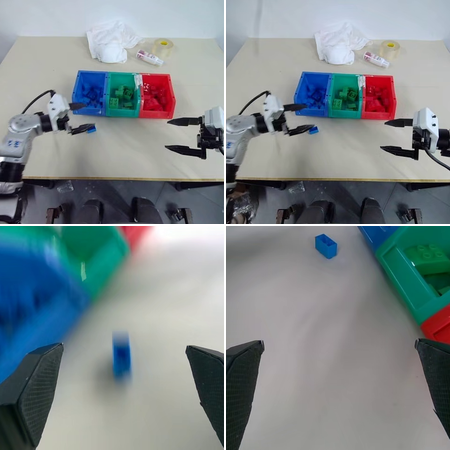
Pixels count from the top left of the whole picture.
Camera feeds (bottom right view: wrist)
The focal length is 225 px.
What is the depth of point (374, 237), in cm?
29.4
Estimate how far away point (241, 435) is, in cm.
7.6
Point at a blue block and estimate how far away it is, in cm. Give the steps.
Position in the image: (325, 246)
Opposite edges: (315, 237), (336, 254)
Size in pixels = sqrt((336 - 315)^2 + (254 - 237)^2) = 27 px
True size: about 3.9 cm
Distance = focal length * true size / size in pixels = 225 * 3.9 / 27 = 32.5 cm
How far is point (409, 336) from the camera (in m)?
0.246
